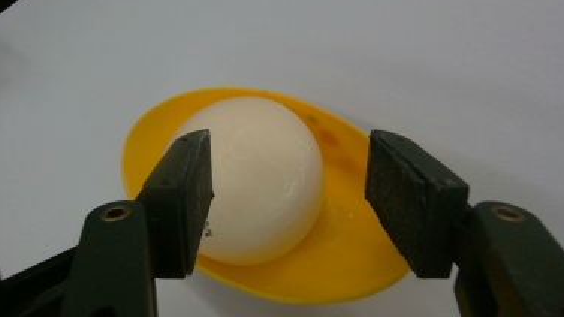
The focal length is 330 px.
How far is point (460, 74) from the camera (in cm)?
18.9
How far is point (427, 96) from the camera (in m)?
0.19
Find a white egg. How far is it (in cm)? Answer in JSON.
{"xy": [265, 150], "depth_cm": 12.8}
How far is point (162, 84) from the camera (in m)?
0.25
